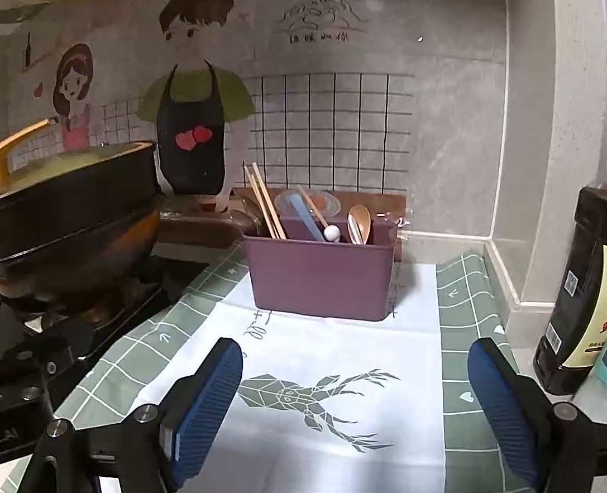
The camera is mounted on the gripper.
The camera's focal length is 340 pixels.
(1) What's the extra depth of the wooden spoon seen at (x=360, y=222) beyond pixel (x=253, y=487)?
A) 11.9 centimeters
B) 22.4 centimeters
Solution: B)
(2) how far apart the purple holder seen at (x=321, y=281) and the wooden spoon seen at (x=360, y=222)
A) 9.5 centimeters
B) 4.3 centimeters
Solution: A)
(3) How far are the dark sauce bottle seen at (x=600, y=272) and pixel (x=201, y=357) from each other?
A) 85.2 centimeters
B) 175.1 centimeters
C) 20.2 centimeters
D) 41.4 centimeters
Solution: D)
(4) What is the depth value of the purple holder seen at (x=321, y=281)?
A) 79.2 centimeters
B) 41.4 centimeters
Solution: B)
